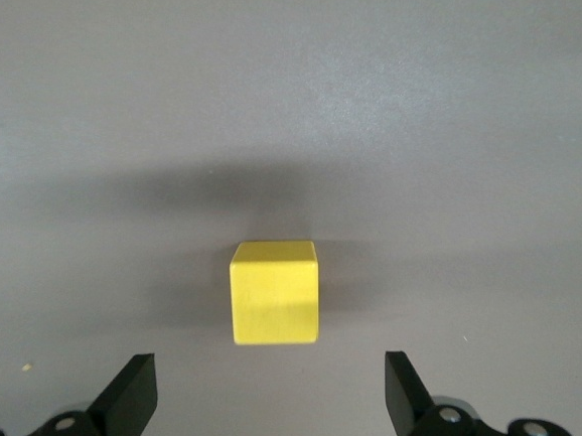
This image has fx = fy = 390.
Estimate the camera's range to pixel (546,146).
Looks like 0.242 metres.
Estimate the camera's range to pixel (181,118).
Looks like 0.244 metres.
Estimate the camera's range to pixel (493,203).
Looks like 0.250 metres.
Estimate the camera's range to pixel (420,60).
Looks like 0.233 metres.
